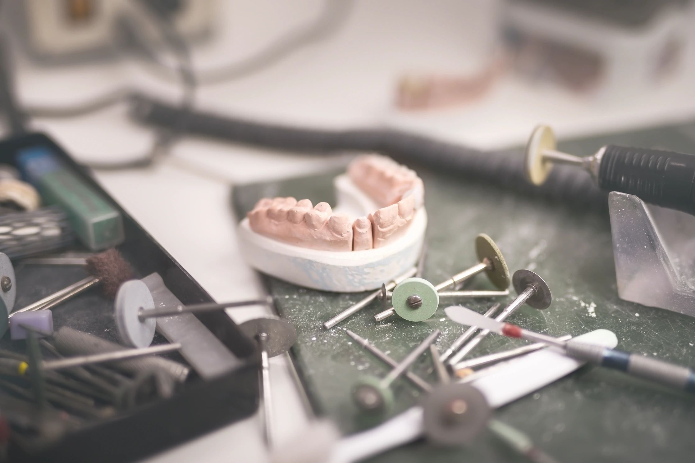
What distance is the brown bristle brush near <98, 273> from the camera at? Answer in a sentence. The brown bristle brush near <98, 273> sits about 35.2 cm away.
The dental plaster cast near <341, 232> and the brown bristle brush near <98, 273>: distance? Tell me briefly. Roughly 8.4 cm in a straight line.
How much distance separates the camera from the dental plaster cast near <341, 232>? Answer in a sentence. It's about 34.8 cm away.
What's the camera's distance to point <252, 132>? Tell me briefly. Close to 47.6 cm.
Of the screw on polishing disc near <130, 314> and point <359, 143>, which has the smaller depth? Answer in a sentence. The nearer one is the screw on polishing disc near <130, 314>.
